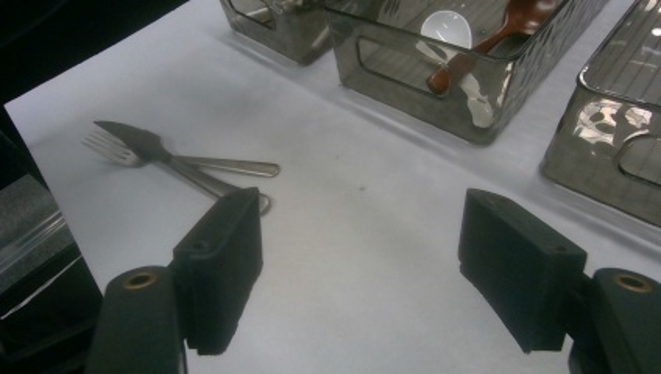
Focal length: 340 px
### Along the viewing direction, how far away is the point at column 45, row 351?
Looks like 0.274 meters.

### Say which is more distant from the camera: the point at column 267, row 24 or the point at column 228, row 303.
The point at column 267, row 24, by depth.

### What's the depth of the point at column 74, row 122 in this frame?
Approximately 0.372 meters.

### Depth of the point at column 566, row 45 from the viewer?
0.275 meters or so.

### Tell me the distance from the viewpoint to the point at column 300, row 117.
The point at column 300, row 117 sits about 0.309 meters away.

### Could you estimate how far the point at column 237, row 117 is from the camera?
About 0.326 meters.

